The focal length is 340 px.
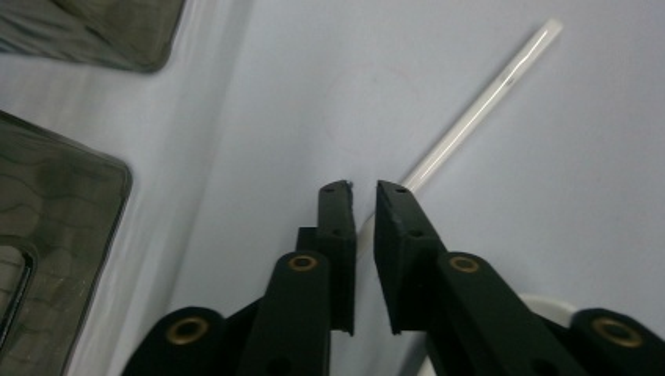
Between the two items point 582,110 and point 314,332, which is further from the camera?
point 582,110

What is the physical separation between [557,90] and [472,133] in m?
0.04

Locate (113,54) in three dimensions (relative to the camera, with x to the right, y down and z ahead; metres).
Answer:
(-0.086, -0.053, 0.133)

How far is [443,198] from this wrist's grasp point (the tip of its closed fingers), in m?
0.04

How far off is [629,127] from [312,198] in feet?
0.40

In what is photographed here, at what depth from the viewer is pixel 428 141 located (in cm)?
13.2

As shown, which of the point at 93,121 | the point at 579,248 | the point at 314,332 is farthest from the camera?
the point at 93,121

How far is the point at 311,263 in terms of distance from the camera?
2.77 inches

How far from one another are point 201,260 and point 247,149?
4.8cm

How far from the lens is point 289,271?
68 mm

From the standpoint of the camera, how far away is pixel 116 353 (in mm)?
131

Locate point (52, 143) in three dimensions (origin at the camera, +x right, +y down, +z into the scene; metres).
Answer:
(-0.085, -0.013, 0.103)

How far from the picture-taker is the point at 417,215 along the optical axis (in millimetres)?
81

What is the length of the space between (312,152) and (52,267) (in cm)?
9.7

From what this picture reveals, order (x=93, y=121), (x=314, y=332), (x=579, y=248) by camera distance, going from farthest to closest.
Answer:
(x=93, y=121) > (x=579, y=248) > (x=314, y=332)

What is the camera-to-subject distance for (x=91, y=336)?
0.435ft

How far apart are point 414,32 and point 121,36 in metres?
0.11

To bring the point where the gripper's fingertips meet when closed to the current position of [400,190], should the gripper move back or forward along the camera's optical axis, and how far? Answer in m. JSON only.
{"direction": "back", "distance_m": 0.020}

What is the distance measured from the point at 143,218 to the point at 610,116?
0.19 m

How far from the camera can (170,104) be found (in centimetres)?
14.6

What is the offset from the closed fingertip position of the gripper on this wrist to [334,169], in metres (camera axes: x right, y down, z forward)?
(-0.009, -0.013, 0.022)

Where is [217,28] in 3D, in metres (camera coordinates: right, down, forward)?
(-0.050, -0.070, 0.150)

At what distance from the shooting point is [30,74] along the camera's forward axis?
0.15 meters

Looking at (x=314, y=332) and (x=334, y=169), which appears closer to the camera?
(x=314, y=332)

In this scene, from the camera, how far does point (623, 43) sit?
0.431 feet

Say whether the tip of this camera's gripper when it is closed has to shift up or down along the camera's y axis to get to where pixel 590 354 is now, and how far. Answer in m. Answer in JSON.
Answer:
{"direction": "down", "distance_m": 0.019}
